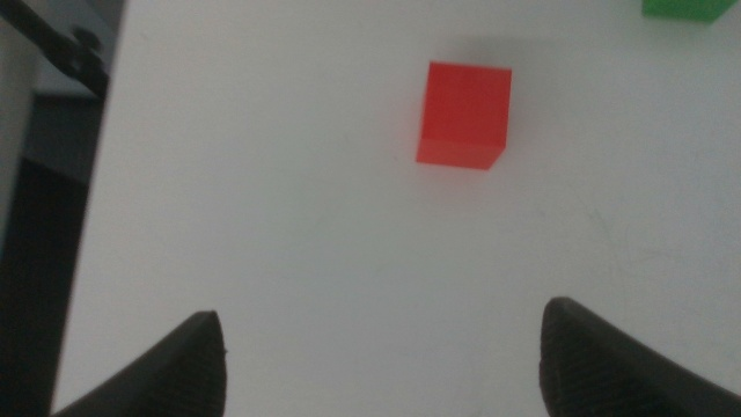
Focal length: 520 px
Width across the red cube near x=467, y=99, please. 4.9 cm
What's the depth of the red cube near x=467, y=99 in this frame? 31.1 cm
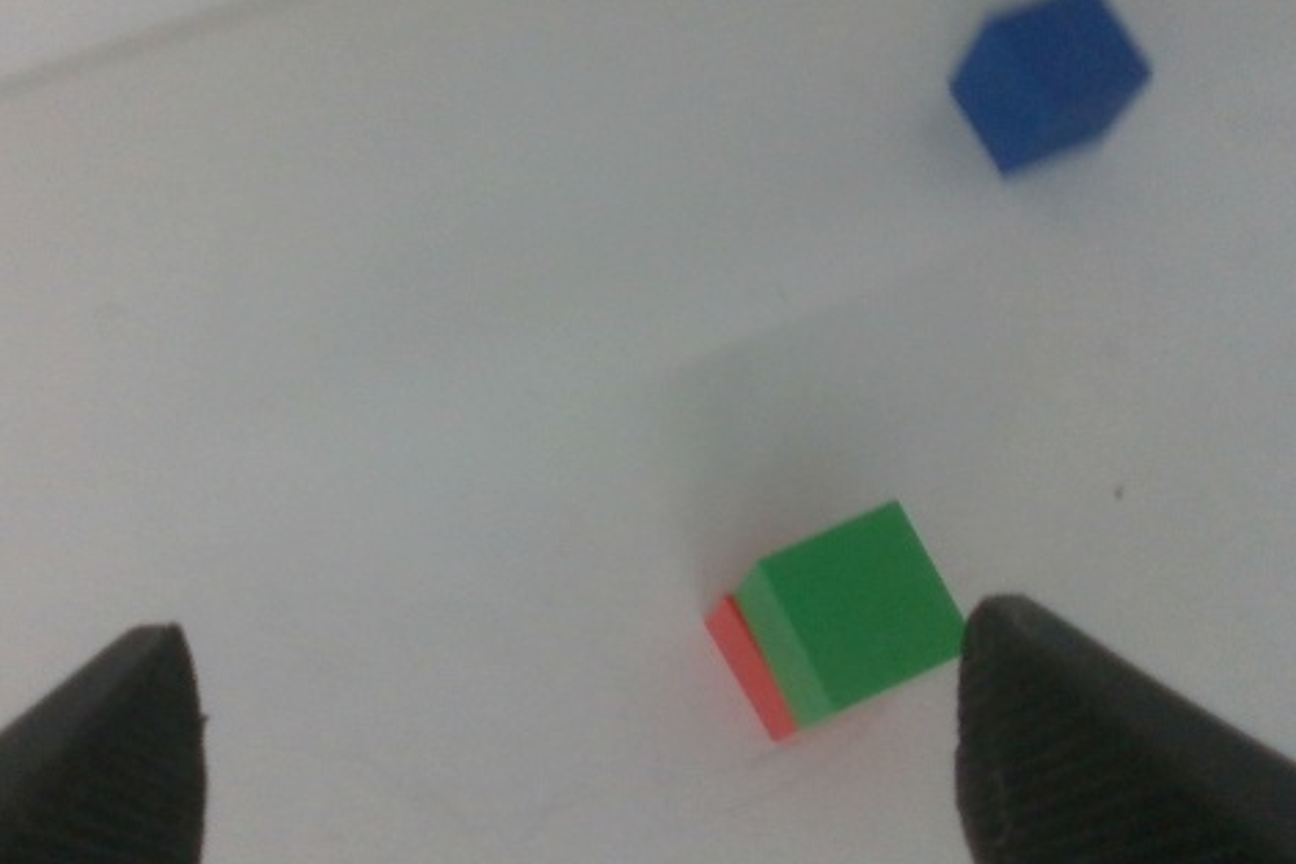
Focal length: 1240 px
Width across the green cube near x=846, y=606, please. 6.1 cm
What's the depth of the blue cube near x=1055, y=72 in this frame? 49.2 cm
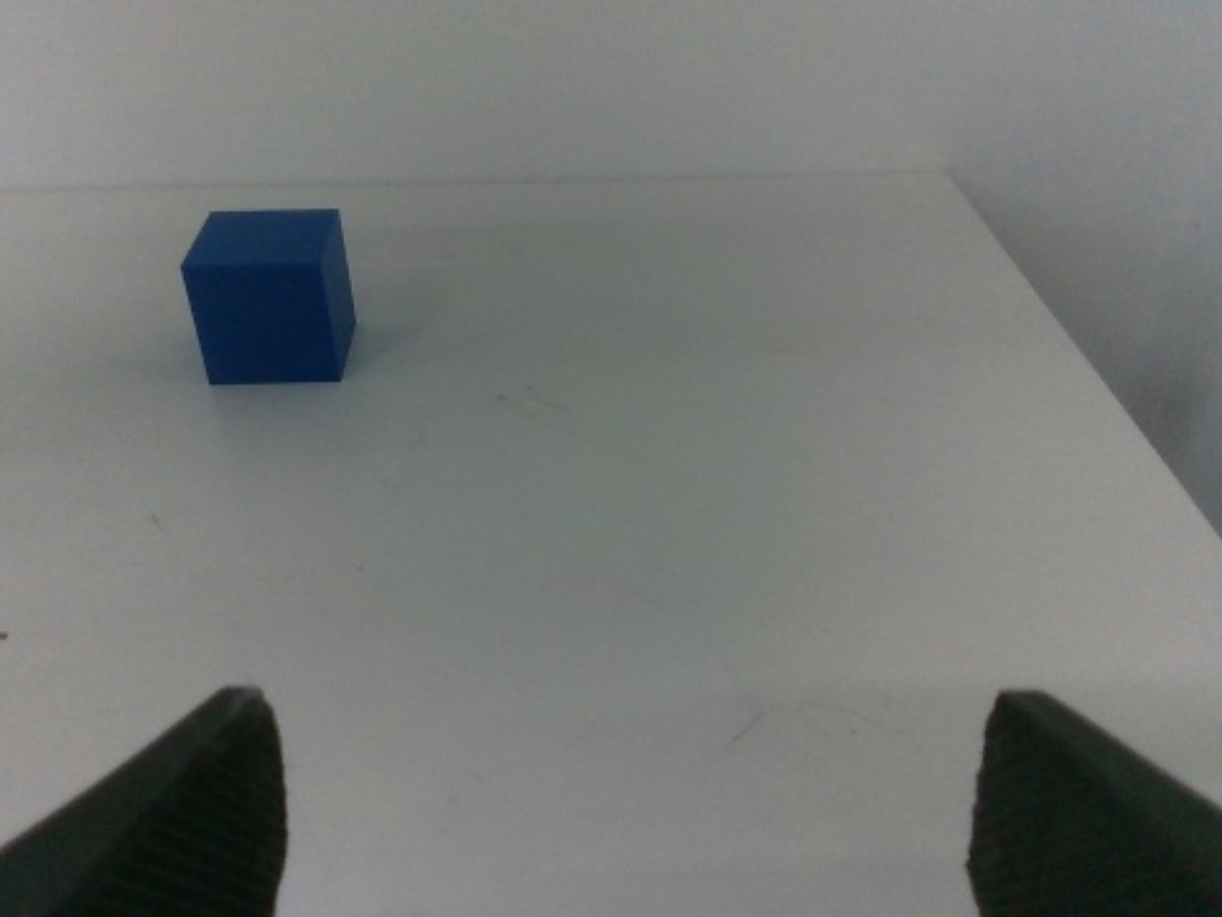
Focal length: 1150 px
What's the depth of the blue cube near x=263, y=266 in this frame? 42.6 cm
